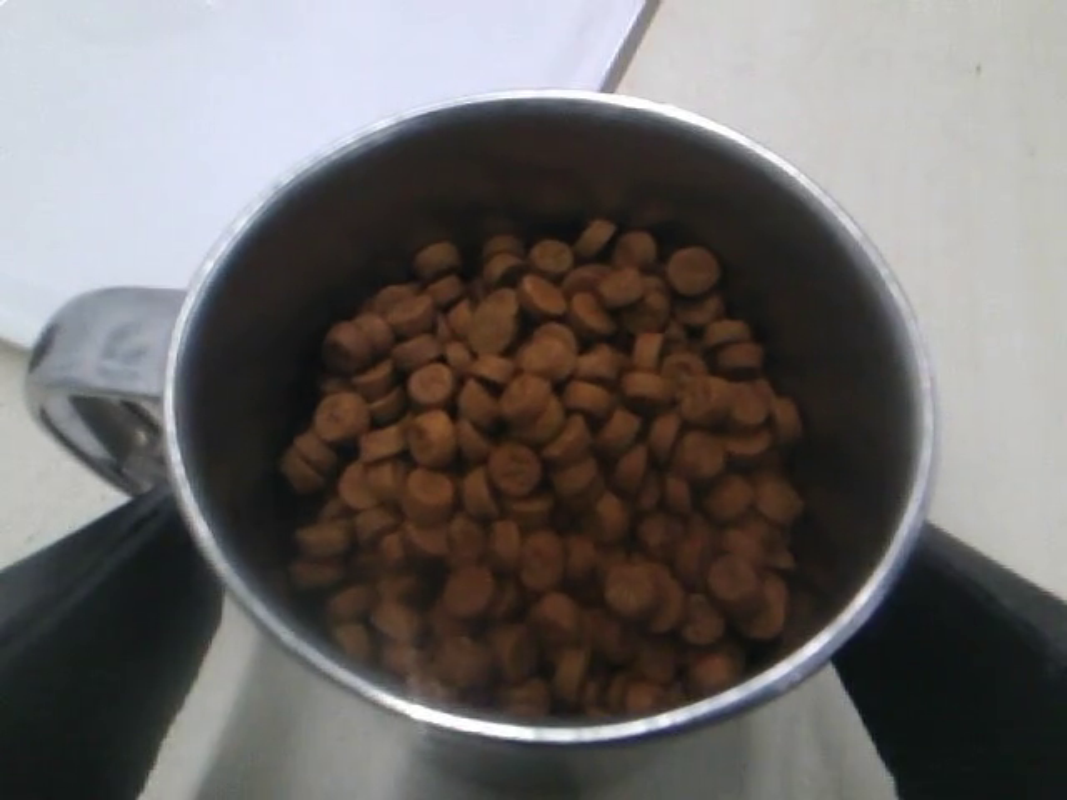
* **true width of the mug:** 8.4 centimetres
